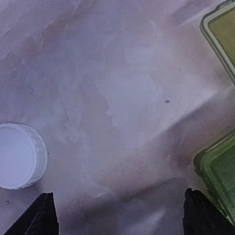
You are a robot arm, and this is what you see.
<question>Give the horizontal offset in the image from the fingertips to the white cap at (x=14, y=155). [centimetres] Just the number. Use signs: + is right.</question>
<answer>-4.5</answer>
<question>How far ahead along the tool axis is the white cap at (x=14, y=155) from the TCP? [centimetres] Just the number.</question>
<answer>1.1</answer>
